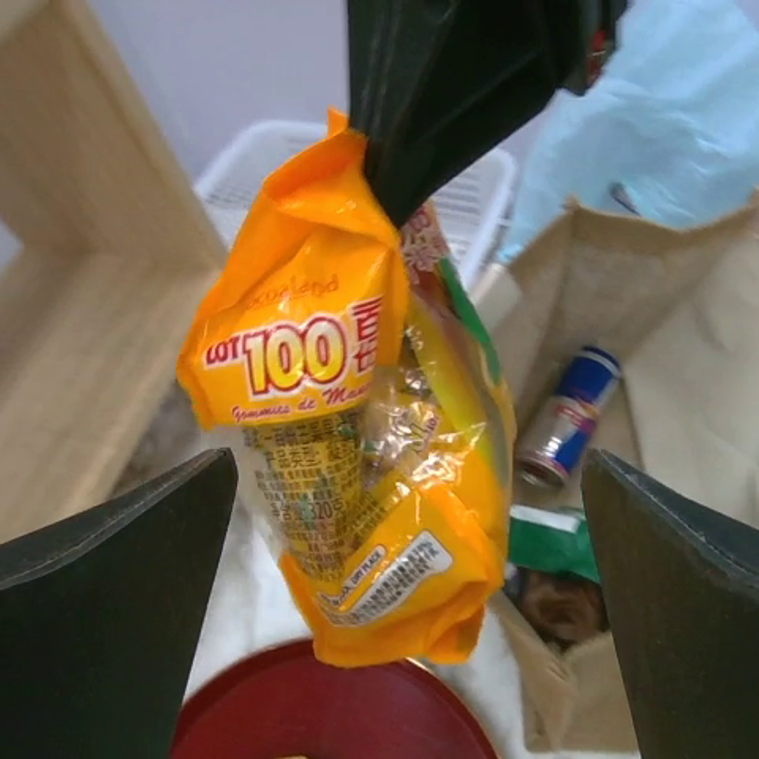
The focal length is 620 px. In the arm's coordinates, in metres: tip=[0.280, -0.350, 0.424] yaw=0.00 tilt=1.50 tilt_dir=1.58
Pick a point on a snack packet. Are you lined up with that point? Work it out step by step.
Snack packet: pixel (342, 362)
Spot straight below the gripper: (429, 529)
Offset right in the image ≈ -0.015 m
Offset up in the image ≈ 0.025 m
Image right, in the arm's axes = (cos(yaw), sin(yaw)) = (cos(0.00), sin(0.00)) = (1.000, 0.000)
Image up, in the arm's axes = (-sin(yaw), cos(yaw)) = (0.000, 1.000)
Move = offset right × image right + offset up × image up = -0.015 × (1.000, 0.000) + 0.025 × (0.000, 1.000) = (-0.015, 0.025) m
Goal = tip + move = (0.280, -0.350) + (-0.015, 0.025) = (0.265, -0.325) m
Length of the move = √((-0.015)² + 0.025²) = 0.029 m
Lined up (within 0.02 m)? 0.029 ≥ 0.02, so no
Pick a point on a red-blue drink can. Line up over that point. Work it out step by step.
Red-blue drink can: pixel (552, 446)
Spot straight below the gripper: (429, 529)
Offset right in the image ≈ 0.062 m
Offset up in the image ≈ 0.199 m
Image right, in the arm's axes = (cos(yaw), sin(yaw)) = (cos(0.00), sin(0.00)) = (1.000, 0.000)
Image up, in the arm's axes = (-sin(yaw), cos(yaw)) = (0.000, 1.000)
Move = offset right × image right + offset up × image up = 0.062 × (1.000, 0.000) + 0.199 × (0.000, 1.000) = (0.062, 0.199) m
Goal = tip + move = (0.280, -0.350) + (0.062, 0.199) = (0.342, -0.151) m
Length of the move = √(0.062² + 0.199²) = 0.208 m
Lined up already (within 0.02 m)? 0.208 ≥ 0.02, so no
